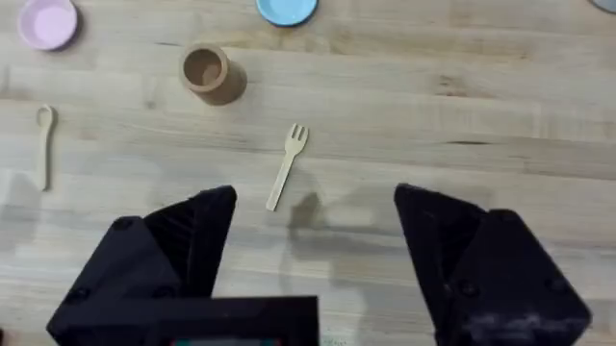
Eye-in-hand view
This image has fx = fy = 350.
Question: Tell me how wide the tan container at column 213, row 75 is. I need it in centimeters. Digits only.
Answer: 5.3

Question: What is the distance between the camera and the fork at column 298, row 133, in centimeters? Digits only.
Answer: 44.0

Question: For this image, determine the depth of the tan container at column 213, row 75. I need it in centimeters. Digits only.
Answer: 43.4

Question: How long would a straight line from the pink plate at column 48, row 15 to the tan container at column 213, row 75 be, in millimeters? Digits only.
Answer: 249

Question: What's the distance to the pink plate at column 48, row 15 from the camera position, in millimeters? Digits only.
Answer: 469

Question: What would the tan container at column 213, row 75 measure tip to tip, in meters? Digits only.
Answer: 0.079

